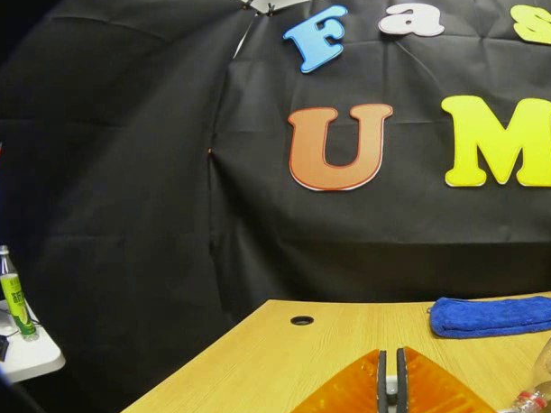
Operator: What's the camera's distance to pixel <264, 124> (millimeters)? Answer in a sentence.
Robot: In camera coordinates, pixel <264, 124> has a depth of 905 mm.
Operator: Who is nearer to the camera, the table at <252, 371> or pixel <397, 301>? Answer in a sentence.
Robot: Of the table at <252, 371> and pixel <397, 301>, nearest the camera position is the table at <252, 371>.
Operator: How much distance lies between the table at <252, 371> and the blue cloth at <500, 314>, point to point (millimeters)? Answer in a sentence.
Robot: The distance from the table at <252, 371> to the blue cloth at <500, 314> is 509 mm.
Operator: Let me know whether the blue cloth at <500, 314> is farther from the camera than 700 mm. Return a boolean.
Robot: False
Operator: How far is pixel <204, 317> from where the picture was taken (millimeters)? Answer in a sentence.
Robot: Pixel <204, 317> sits 834 mm from the camera.
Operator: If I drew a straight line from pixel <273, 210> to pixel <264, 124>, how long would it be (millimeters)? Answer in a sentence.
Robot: Measured point to point, pixel <273, 210> and pixel <264, 124> are 316 mm apart.
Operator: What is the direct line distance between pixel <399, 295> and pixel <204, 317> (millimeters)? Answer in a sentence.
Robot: The real-world distance between pixel <399, 295> and pixel <204, 317> is approximately 600 mm.
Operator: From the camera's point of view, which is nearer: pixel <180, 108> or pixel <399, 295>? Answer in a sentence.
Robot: Comparing how far pixel <180, 108> and pixel <399, 295> are from the camera, the nearer is pixel <399, 295>.
